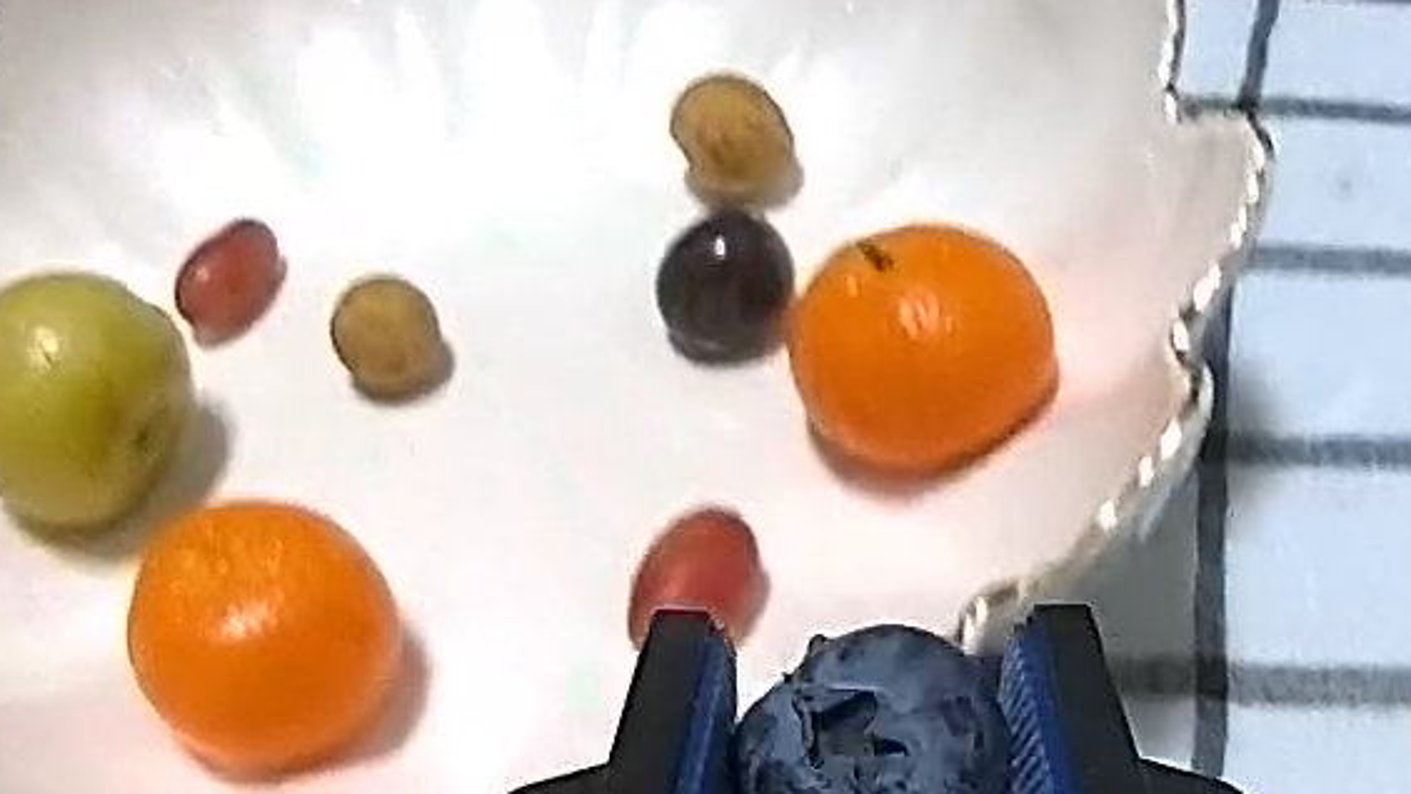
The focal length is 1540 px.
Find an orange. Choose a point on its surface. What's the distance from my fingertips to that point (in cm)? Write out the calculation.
Where the fingertips would meet: pixel (879, 671), depth ≈ 12.9 cm
Orange: pixel (920, 338), depth ≈ 25.9 cm
Forward = object depth - fingertip depth = 25.9 - 12.9 = 13.0 cm
Right of the fingertips ≈ 0.8 cm
Down from the fingertips ≈ -2.1 cm
Straight-line distance = √(forward² + right² + down²) = √(13.0² + 0.8² + (-2.1)²) = 13.2 cm
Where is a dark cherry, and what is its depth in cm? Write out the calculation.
Position in the image: (725, 270)
Opposite edges: (724, 210), (724, 363)
Size in pixels = 363 - 210 = 153 px
Actual size ≈ 2.9 cm
Distance = focal length · actual size / size in pixels = 1540 · 2.9 / 153 = 29.2 cm
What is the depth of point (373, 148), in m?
0.35
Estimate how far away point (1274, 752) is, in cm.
23.5
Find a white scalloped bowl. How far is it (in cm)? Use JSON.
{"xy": [435, 58], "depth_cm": 36.4}
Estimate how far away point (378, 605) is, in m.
0.23
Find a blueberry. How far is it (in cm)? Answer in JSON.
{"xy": [877, 757], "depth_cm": 10.8}
